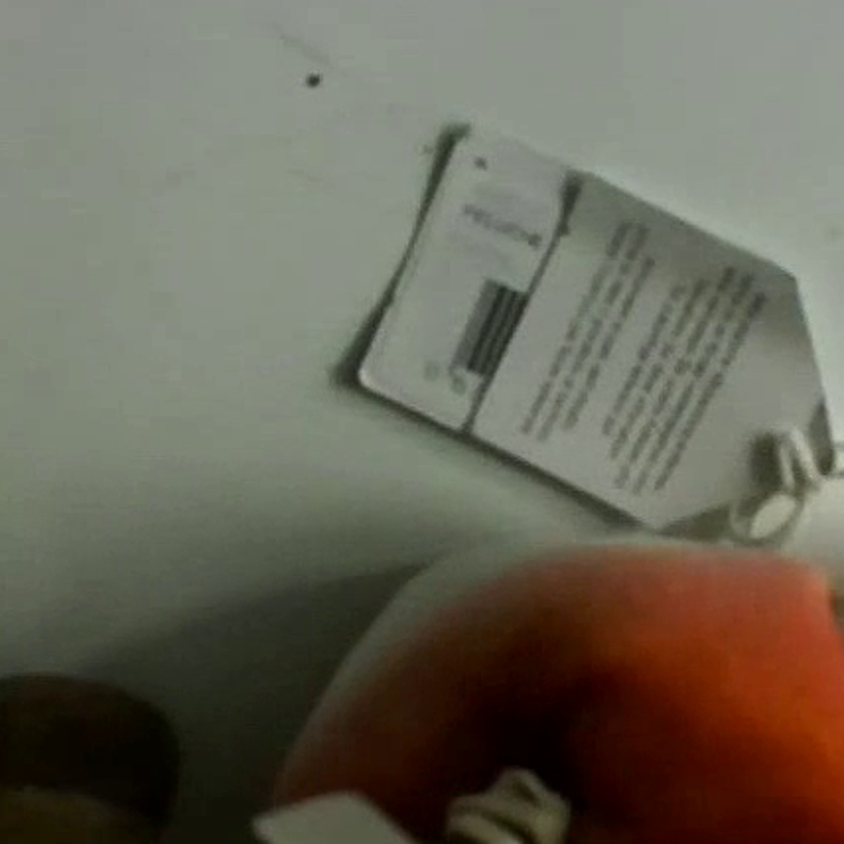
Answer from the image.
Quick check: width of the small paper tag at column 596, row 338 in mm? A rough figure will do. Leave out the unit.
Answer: 34
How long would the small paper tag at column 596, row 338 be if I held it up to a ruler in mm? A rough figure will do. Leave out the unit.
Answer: 49
